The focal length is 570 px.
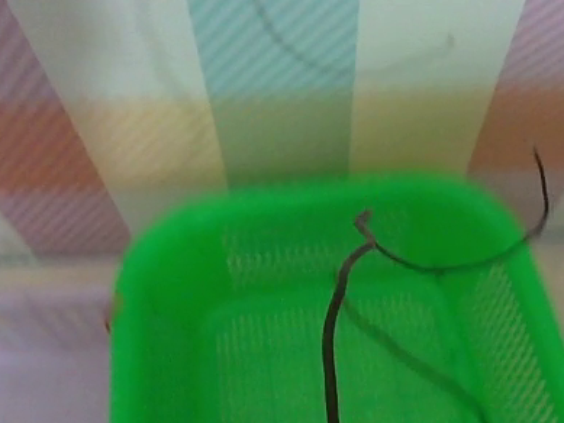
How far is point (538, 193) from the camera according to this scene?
44.0 cm

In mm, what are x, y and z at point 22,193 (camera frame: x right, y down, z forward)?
(-187, -12, 428)

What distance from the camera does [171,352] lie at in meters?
0.381

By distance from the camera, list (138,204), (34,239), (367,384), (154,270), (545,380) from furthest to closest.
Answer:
(34,239), (138,204), (367,384), (154,270), (545,380)

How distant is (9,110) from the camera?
35.9 cm

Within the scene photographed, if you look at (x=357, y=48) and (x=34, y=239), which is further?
(x=34, y=239)

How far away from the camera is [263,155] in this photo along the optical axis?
397 mm

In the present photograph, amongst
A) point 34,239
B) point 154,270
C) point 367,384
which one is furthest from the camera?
point 34,239

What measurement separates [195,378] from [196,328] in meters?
0.038

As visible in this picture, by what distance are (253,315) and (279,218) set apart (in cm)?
9.4

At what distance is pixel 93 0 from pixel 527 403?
13.24 inches

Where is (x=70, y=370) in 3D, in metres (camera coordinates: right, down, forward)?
(-0.156, 0.118, 0.426)

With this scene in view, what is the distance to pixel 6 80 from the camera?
0.338 metres

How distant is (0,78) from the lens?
13.30 inches

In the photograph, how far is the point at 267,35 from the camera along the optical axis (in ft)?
1.031

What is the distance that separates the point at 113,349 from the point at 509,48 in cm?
28.7

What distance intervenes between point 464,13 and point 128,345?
265 mm

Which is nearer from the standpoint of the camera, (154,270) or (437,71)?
(437,71)

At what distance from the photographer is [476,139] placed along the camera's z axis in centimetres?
38.6

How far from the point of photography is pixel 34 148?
387 millimetres

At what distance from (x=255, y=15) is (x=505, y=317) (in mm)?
243

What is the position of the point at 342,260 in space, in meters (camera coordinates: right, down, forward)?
(0.047, 0.037, 0.431)
